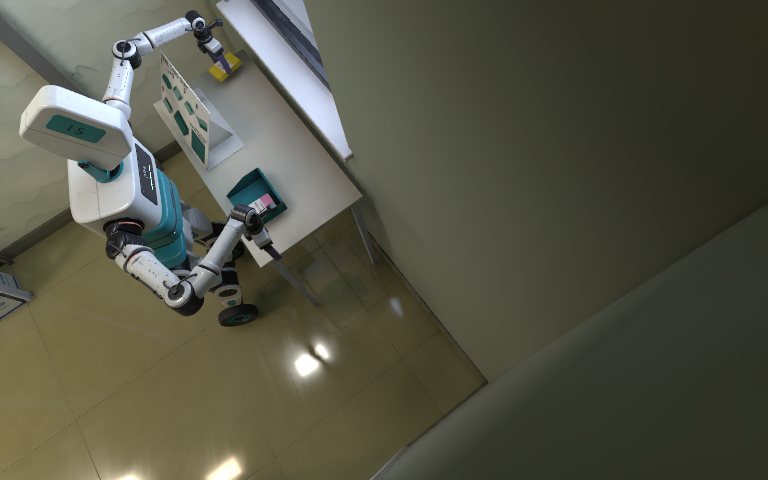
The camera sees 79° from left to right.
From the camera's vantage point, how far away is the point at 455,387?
2371 mm

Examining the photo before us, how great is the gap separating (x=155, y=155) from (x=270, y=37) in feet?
4.854

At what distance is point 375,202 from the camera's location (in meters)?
1.893

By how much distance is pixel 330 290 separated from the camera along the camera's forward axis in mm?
2622

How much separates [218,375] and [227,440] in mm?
335

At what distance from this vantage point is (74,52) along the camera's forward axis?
87.15 inches

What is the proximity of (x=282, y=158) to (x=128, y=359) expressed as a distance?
1554mm

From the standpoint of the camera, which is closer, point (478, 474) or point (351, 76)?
point (478, 474)

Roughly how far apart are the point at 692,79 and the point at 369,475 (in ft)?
7.563

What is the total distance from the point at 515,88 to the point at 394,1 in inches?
10.41

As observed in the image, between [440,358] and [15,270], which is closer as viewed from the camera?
[440,358]

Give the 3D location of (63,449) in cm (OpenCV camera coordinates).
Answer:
(-169.3, 110.6, 245.2)

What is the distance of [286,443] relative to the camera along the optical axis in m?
2.354

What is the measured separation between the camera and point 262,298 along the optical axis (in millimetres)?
2644

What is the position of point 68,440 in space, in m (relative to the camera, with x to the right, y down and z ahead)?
(-1.676, 1.065, 2.466)

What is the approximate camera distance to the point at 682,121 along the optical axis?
40.4 centimetres

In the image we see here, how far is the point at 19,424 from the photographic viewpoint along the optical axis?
2.521 m

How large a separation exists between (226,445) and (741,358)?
264.6 cm

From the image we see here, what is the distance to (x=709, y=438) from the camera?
0.084 meters

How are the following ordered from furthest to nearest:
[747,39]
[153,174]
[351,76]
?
[153,174]
[351,76]
[747,39]

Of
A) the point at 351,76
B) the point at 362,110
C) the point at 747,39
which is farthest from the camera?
the point at 362,110

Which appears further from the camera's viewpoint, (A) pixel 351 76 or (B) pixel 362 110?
(B) pixel 362 110

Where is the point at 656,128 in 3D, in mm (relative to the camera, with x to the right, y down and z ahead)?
(254, -104, 433)
